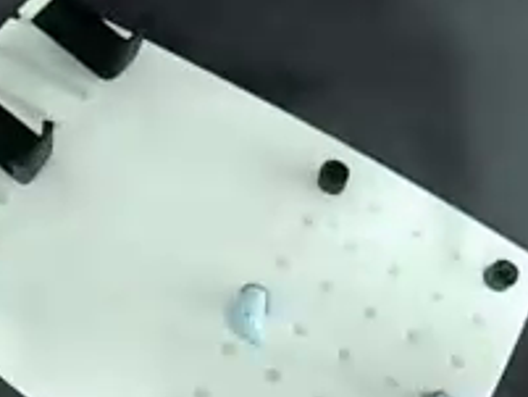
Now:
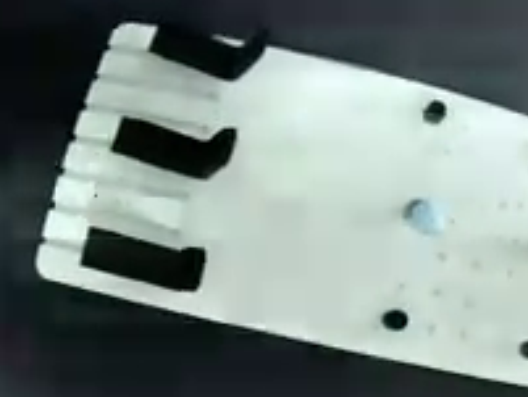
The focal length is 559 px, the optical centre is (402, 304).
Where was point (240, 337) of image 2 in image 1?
[0, 388]
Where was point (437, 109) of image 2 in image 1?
[337, 172]
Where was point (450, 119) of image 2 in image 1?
[352, 191]
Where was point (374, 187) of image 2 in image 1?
[213, 252]
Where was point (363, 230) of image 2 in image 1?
[178, 303]
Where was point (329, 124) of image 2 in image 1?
[190, 158]
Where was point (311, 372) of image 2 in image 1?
out of view
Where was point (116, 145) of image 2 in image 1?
out of view
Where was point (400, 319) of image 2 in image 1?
out of view
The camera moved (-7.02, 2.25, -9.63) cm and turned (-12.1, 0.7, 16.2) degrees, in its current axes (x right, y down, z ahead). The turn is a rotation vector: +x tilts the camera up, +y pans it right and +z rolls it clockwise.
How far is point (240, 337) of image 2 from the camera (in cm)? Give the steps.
In image 1: (0, 388)
Lens distortion: too large to triangulate
Depth by eye ≈ 28.4 cm
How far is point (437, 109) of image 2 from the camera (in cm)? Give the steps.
In image 1: (337, 172)
Lens distortion: too large to triangulate
Depth by eye ≈ 30.0 cm
